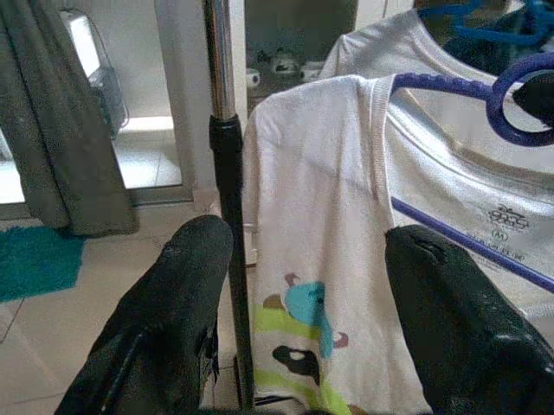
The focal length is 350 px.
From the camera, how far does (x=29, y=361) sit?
2.997 feet

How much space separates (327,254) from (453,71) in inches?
8.33

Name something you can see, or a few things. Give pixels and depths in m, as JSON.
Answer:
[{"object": "T-shirt", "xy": [317, 216], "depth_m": 0.342}]

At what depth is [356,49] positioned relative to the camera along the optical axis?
402mm

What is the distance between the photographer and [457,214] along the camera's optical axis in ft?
0.958

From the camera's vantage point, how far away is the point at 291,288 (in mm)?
410

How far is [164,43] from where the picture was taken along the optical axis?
1.108 metres

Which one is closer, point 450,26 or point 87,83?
point 450,26

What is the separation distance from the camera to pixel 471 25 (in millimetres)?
334

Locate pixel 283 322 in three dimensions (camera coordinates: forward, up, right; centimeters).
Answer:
(44.9, -14.9, 0.5)

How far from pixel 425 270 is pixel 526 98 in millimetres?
190

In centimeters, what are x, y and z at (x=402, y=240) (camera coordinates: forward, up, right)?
(9.1, -0.9, 3.2)

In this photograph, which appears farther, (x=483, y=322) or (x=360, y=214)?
(x=360, y=214)

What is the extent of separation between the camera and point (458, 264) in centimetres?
7.3

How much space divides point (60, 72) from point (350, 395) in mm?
1039

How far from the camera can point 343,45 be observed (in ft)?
1.346

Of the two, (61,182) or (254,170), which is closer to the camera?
(254,170)

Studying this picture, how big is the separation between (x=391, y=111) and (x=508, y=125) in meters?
0.091
